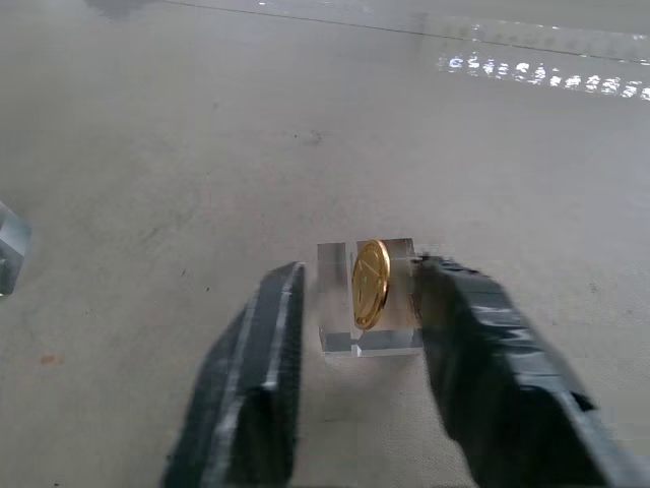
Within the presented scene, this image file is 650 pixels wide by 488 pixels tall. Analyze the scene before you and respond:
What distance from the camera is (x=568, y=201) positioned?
143 millimetres

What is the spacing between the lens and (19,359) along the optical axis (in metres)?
0.118

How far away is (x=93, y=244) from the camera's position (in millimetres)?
145

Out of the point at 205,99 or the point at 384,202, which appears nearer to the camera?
the point at 384,202

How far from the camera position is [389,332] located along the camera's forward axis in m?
0.107

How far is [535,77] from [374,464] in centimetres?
18.7

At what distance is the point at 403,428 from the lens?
98 millimetres

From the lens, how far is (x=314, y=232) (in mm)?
142

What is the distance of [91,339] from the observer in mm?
121

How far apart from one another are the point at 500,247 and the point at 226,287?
91 millimetres

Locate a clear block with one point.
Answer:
(368, 337)

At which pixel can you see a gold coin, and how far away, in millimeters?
(372, 282), 98 millimeters

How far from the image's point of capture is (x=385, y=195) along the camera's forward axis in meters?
0.150

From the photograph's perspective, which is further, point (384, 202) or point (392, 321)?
point (384, 202)

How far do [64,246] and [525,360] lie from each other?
0.152m

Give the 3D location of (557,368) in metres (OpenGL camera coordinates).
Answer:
(0.037, -0.019, -0.061)

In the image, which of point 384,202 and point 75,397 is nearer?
point 75,397

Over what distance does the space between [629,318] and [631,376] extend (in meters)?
0.019

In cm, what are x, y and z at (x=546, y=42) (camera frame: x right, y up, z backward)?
(11.9, 10.5, -20.6)
